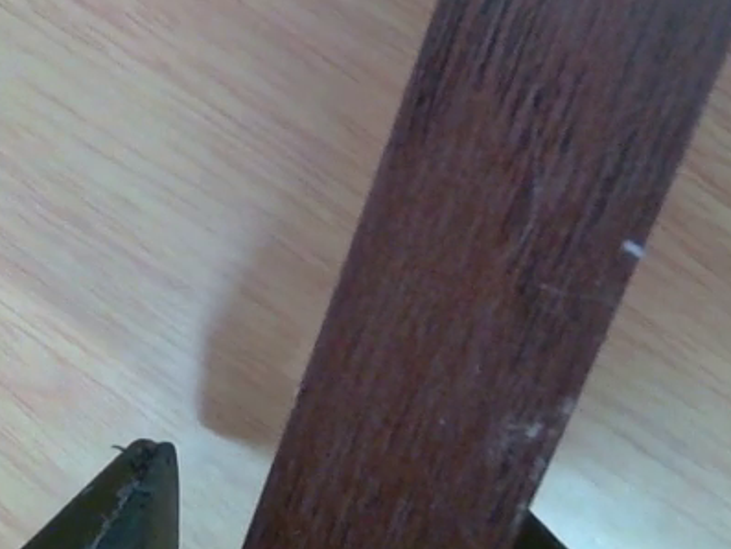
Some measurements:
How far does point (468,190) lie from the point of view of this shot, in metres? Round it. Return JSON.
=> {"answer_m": 0.06}
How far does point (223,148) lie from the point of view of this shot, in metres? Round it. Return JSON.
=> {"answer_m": 0.10}
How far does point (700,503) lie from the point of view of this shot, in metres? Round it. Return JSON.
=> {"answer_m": 0.10}
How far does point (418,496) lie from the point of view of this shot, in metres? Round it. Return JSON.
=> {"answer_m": 0.07}
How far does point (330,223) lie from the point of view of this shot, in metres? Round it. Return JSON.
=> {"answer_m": 0.10}
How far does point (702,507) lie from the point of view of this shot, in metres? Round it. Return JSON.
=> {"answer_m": 0.10}
